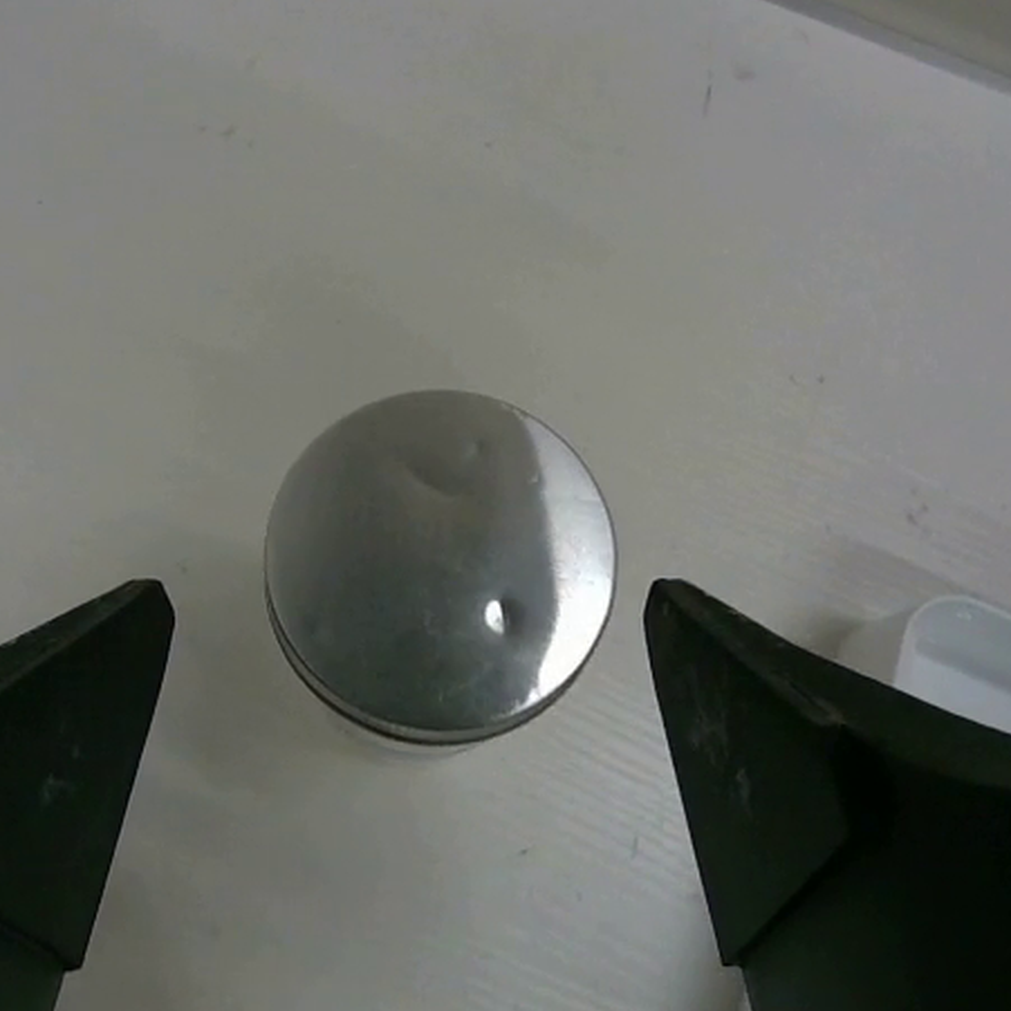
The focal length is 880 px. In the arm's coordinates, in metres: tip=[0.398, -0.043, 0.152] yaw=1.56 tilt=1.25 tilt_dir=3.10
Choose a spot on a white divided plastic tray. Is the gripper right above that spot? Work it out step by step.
White divided plastic tray: pixel (958, 653)
Spot straight below the gripper: (404, 600)
Offset right in the picture: about 0.189 m
Offset up in the picture: about 0.017 m (measured in the arm's xy plane; from this camera angle, the point appears below the landing spot)
Picture right, in the arm's axes = (cos(yaw), sin(yaw)) = (cos(1.56), sin(1.56)) = (0.011, 1.000)
Picture up, in the arm's axes = (-sin(yaw), cos(yaw)) = (-1.000, 0.011)
Move = offset right * picture right + offset up * picture up = 0.189 * (0.011, 1.000) + 0.017 * (-1.000, 0.011) = (-0.015, 0.189) m
Target = tip + move = (0.398, -0.043) + (-0.015, 0.189) = (0.383, 0.146) m
Distance to move = sqrt((-0.015)^2 + 0.189^2) = 0.190 m
Lined up (within 0.02 m)? 0.190 >= 0.02, so no
